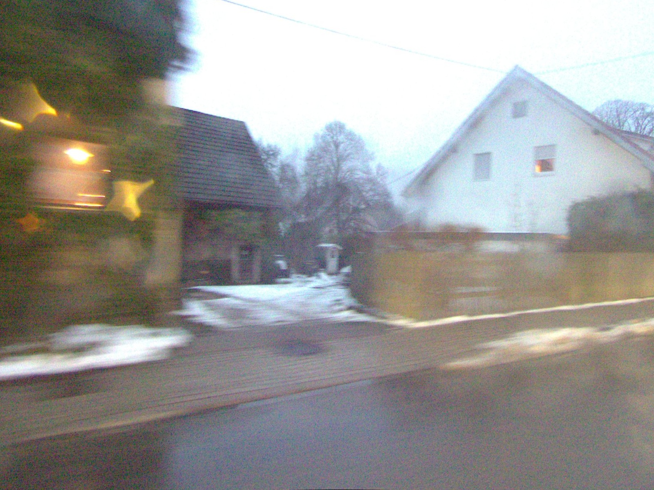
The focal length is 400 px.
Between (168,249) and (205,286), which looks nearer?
(168,249)

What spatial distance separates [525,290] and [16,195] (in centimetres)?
890

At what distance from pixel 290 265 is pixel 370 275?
1634cm

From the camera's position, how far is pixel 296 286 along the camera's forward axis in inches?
682

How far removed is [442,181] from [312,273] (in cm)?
896

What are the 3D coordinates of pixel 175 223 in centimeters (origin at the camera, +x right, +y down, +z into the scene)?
(-255, -34, 690)

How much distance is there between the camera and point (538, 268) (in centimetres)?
870

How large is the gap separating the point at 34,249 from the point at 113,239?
99 cm

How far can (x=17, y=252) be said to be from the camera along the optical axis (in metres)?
5.58

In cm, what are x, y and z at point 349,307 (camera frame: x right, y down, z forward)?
(54, 144, 967)

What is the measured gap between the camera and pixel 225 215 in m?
18.8

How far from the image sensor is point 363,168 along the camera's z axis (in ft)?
134

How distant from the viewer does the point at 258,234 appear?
2016 cm

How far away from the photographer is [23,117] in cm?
520

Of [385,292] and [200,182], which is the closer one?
[385,292]

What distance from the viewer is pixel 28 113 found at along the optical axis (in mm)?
5307

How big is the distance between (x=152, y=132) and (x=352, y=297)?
5599mm

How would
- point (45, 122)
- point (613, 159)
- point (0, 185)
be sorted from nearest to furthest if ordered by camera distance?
point (0, 185)
point (45, 122)
point (613, 159)

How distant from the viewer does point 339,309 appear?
378 inches

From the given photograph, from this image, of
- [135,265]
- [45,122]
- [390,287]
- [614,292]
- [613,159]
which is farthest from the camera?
[613,159]

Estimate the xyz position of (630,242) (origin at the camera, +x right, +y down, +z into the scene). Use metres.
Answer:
(8.85, -0.08, 11.39)

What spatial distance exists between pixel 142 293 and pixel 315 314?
440cm
